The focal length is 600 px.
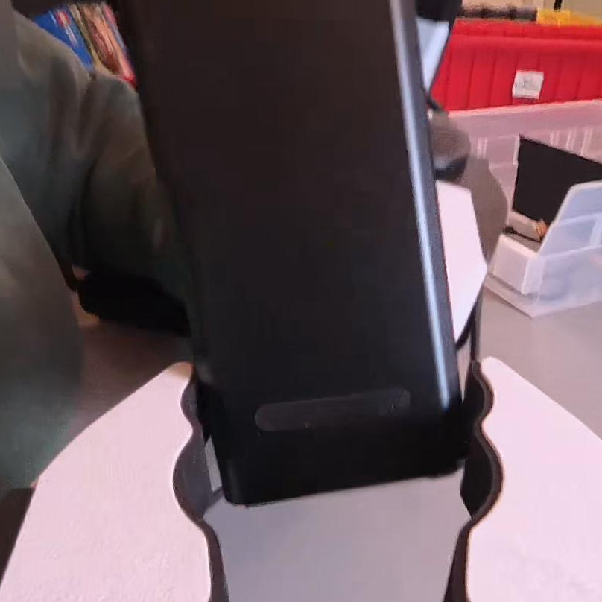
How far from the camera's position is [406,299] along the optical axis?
0.360 feet

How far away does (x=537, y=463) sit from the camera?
90mm

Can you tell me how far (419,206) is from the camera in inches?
4.27

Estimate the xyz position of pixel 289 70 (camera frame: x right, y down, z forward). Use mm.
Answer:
(-1, -36, 106)

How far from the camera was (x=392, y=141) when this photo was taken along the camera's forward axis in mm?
108

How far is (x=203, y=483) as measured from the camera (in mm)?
103

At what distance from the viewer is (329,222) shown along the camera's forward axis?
109 mm

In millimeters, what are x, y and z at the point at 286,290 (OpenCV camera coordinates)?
(-2, -1, 110)

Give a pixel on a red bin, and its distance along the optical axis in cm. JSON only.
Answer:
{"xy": [553, 69], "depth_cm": 89.5}

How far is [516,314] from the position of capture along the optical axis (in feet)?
1.50

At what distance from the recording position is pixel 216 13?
105 mm
